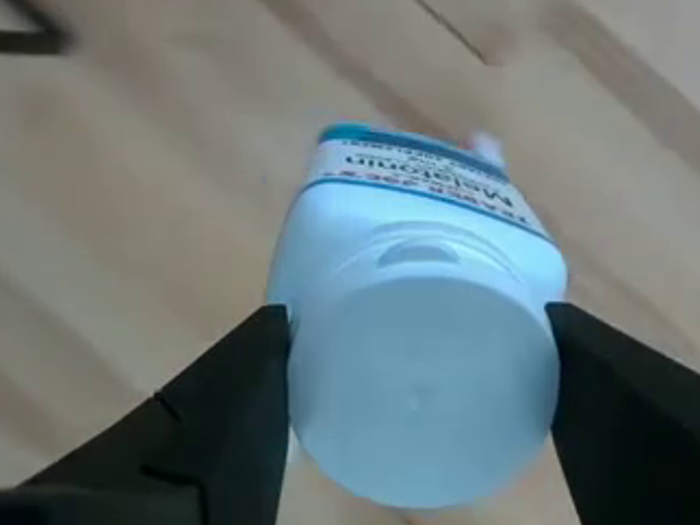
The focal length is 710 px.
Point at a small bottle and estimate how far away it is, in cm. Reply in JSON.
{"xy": [421, 272], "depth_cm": 9.0}
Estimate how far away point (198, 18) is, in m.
0.303
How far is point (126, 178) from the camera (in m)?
0.321
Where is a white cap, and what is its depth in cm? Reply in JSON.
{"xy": [425, 354], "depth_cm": 9.2}
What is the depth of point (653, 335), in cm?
30.0
